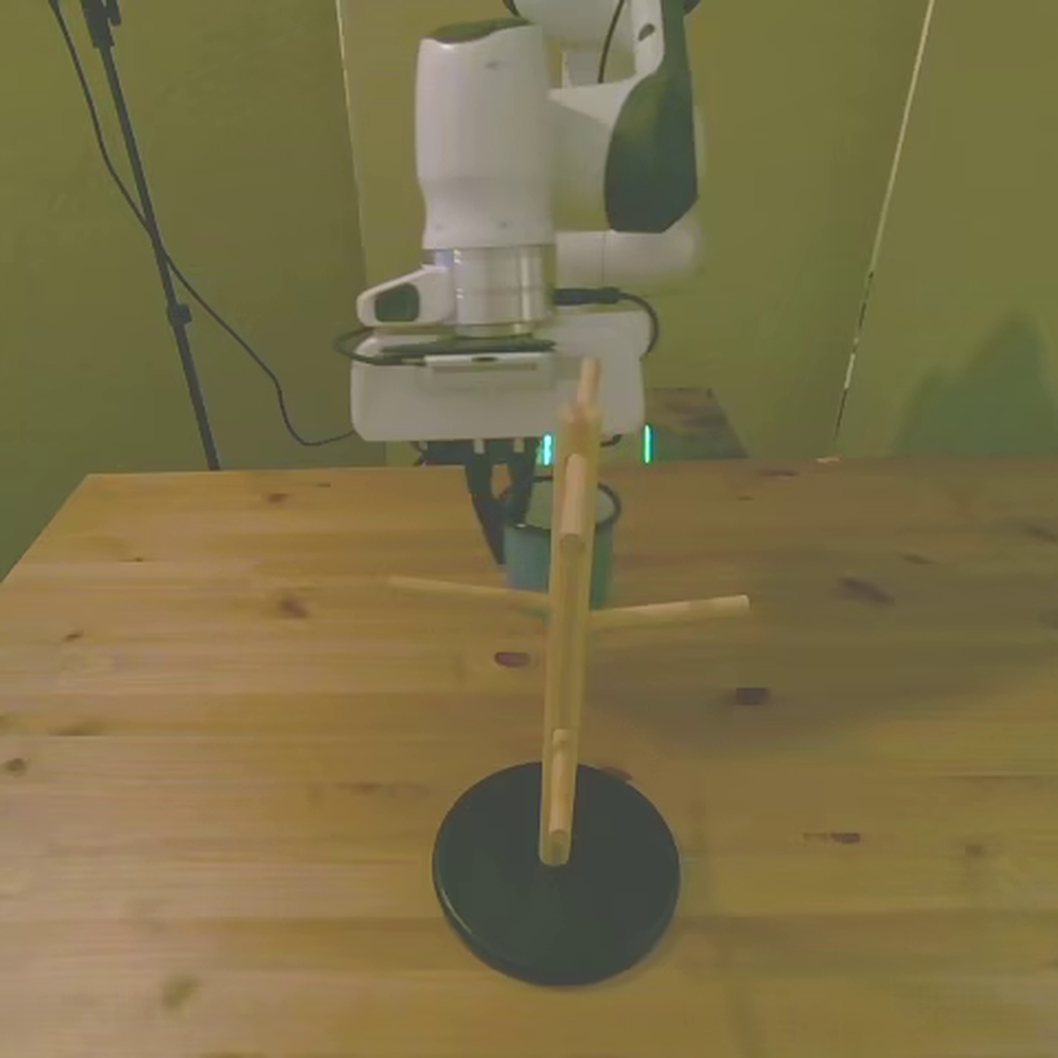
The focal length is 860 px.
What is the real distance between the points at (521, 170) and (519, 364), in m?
0.120
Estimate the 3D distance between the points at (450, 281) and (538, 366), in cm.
8.3
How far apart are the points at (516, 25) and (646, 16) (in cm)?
16.9
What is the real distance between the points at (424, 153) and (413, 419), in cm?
16.8
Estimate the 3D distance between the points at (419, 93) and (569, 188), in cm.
11.8
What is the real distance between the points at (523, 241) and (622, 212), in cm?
9.4
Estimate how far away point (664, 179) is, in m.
0.558
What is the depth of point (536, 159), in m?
0.519
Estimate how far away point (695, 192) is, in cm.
57.8
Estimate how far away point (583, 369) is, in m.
0.572
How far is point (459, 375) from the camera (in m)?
0.582
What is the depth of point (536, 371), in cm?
57.5
